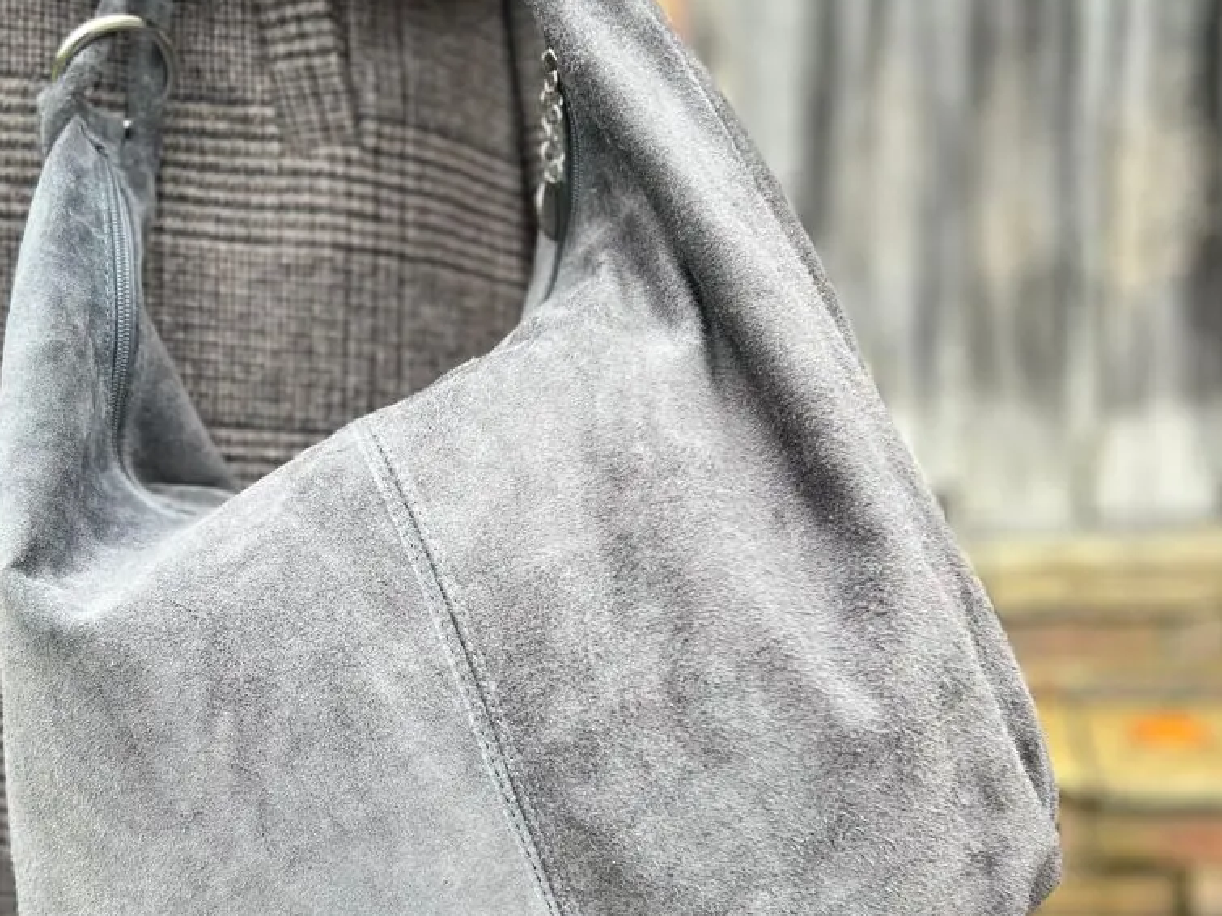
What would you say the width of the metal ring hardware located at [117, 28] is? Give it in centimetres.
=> 4.4 centimetres
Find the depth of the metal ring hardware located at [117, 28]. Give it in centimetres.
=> 113.0 centimetres
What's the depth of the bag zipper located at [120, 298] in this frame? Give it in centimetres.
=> 111.0 centimetres
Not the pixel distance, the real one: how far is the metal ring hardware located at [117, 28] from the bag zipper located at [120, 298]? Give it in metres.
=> 0.111 metres
